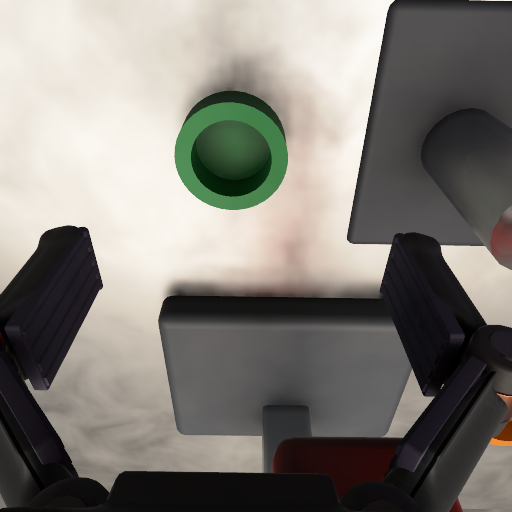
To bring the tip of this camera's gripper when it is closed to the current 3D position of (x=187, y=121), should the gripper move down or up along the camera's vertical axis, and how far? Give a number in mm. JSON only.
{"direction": "up", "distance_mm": 64}

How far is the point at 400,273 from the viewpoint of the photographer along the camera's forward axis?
124 millimetres

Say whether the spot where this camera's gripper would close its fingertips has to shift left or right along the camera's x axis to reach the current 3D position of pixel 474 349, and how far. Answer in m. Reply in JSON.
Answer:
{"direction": "right", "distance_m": 0.054}

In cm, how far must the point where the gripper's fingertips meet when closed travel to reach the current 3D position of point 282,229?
11.5

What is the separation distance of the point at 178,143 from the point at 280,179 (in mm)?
53

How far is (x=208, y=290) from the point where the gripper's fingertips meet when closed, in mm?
146

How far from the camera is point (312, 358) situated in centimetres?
28.1

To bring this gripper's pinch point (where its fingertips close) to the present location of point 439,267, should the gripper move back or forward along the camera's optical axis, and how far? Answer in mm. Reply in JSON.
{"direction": "back", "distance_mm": 22}

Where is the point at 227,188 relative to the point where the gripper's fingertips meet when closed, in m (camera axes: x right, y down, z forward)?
(-0.011, -0.037, 0.083)

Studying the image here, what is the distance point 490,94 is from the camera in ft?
0.647

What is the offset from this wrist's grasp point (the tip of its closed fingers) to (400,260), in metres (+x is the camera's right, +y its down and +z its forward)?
(0.048, 0.000, -0.014)

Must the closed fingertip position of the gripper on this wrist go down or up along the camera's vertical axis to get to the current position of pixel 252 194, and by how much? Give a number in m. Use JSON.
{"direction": "up", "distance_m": 0.033}

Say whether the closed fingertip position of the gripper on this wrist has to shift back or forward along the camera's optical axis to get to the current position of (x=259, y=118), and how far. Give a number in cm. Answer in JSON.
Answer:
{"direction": "forward", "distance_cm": 5.2}

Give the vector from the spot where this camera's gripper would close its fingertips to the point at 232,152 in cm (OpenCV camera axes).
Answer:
(-0.8, -5.7, 8.3)

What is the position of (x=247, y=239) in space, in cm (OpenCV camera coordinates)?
(-0.5, -1.0, 25.3)

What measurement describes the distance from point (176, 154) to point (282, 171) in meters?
0.053

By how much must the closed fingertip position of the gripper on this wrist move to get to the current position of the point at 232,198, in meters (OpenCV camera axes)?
(-0.008, -0.031, 0.077)

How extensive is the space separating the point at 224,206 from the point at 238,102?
0.054 metres

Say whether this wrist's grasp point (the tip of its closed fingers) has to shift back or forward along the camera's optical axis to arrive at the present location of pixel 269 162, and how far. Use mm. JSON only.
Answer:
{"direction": "forward", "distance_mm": 76}

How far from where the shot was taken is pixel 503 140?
0.549 ft
